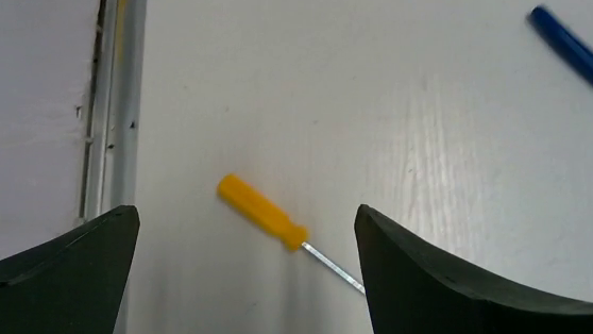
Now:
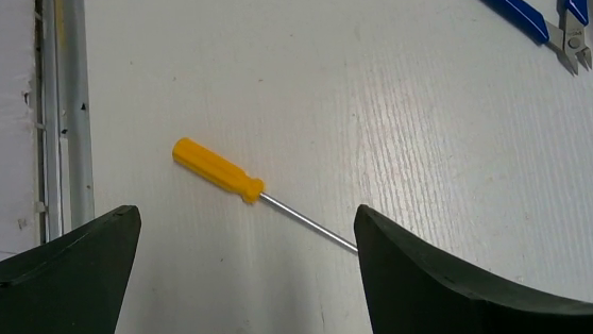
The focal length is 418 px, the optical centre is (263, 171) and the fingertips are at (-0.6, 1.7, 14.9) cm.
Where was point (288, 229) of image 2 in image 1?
[326, 282]
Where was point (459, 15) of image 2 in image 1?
[539, 77]
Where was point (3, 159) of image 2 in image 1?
[49, 170]
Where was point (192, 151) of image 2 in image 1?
[237, 189]
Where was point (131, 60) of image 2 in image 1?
[184, 83]
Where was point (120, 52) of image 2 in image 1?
[175, 74]
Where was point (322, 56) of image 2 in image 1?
[383, 105]
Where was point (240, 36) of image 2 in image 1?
[300, 74]
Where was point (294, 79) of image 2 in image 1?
[351, 125]
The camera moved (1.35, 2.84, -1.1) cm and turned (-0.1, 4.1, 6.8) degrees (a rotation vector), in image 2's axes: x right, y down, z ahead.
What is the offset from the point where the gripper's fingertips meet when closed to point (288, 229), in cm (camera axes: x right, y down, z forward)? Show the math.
Same point in image 1: (326, 282)
Lens distortion: small
With the camera's turn undone = (326, 282) rotated by (0.1, -4.1, -6.8) degrees = (308, 274)
Disparity in y = 274 - 229 = 45 px
Pixels from centre = 274 - 171 = 103 px
Depth = (focal length · move down - pixels from centre · move ahead) / disparity = (418 · 2.84 - 103 · (-1.1)) / 45 = (1187.12 - (-113.3)) / 45 = 1300.42 / 45 = 28.9 cm
Right of the camera = (x - centre x) · depth / focal length = (288 - 263) · 28.9 / 418 = 1.7 cm
Down from the camera = (y - centre y) · depth / focal length = (229 - 171) · 28.9 / 418 = 4.0 cm
Offset = (right, down, depth) - fingertips = (1.7, 4.0, 28.9) - (-0.6, 1.7, 14.9) = (2.3, 2.3, 14.0) cm
Between the fingers? no
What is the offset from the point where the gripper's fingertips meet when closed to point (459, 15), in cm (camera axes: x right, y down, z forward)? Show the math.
Same point in image 1: (539, 77)
Lens distortion: small
With the camera's turn undone = (539, 77) rotated by (0.1, -4.1, -6.8) degrees = (486, 51)
Disparity in y = 51 - 15 = 36 px
Pixels from centre = 51 - 171 = -120 px
Depth = (focal length · move down - pixels from centre · move ahead) / disparity = (418 · 2.84 - (-120) · (-1.1)) / 36 = (1187.12 - 132) / 36 = 1055.12 / 36 = 29.3 cm
Right of the camera ≈ 13.9 cm
Down from the camera ≈ -11.1 cm
Offset = (right, down, depth) - fingertips = (13.9, -11.1, 29.3) - (-0.6, 1.7, 14.9) = (14.5, -12.8, 14.4) cm
Between the fingers? no
